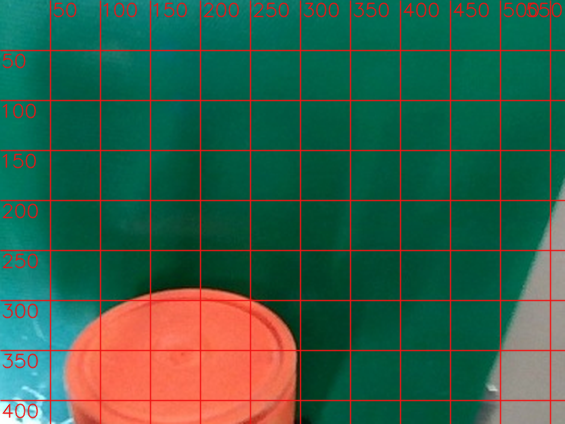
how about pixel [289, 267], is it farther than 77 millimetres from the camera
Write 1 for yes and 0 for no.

1

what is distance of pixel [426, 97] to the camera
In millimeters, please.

Its depth is about 141 millimetres.

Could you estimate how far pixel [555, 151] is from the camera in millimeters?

About 146 millimetres.

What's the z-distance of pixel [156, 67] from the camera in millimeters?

Close to 135 millimetres.

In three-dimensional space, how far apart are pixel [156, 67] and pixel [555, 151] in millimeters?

They're about 97 millimetres apart.

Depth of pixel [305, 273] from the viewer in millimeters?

It's roughly 153 millimetres from the lens.

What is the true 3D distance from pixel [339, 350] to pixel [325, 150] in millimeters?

About 56 millimetres.

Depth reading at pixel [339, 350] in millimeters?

I'd estimate 160 millimetres.

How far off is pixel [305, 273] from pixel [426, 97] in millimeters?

approx 52 millimetres

